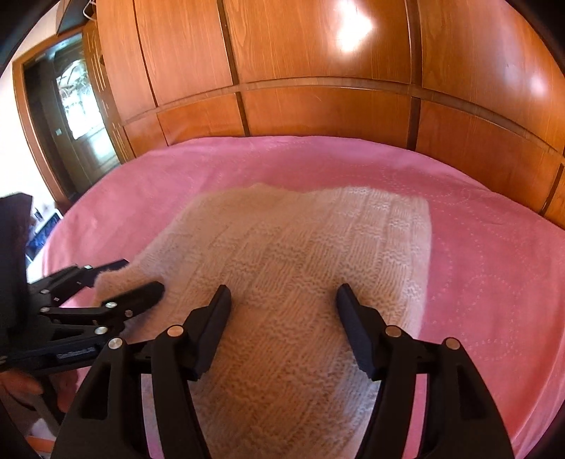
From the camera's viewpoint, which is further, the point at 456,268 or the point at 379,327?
the point at 456,268

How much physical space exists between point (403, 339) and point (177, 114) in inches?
30.39

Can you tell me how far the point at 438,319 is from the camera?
0.428 feet

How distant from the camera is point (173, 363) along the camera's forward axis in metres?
0.060

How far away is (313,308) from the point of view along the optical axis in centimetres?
13.0

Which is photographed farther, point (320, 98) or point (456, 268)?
point (320, 98)

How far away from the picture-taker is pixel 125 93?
572 millimetres

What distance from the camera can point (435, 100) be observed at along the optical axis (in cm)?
25.8

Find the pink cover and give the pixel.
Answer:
(494,254)

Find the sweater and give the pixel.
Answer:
(300, 247)

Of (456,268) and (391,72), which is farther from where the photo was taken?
(391,72)

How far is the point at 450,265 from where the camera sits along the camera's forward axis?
0.516 ft

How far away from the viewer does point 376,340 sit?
7.7 cm

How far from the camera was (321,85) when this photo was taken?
355 millimetres

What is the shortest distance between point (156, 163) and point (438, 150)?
0.643 metres

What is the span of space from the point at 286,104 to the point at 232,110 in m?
0.161

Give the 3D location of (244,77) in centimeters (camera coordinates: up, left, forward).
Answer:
(37.2, 9.1, 40.8)

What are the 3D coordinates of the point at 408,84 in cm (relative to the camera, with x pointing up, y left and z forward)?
(26.8, -22.5, 26.8)

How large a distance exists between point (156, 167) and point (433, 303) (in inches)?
22.30

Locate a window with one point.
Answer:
(74, 117)
